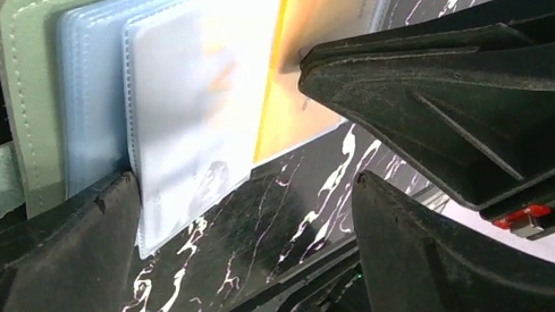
**Question:** How far would the fingers have to move in a straight line to touch the green leather at (31, 0) (centimetres)? A rough figure will do.
**Answer:** 8 cm

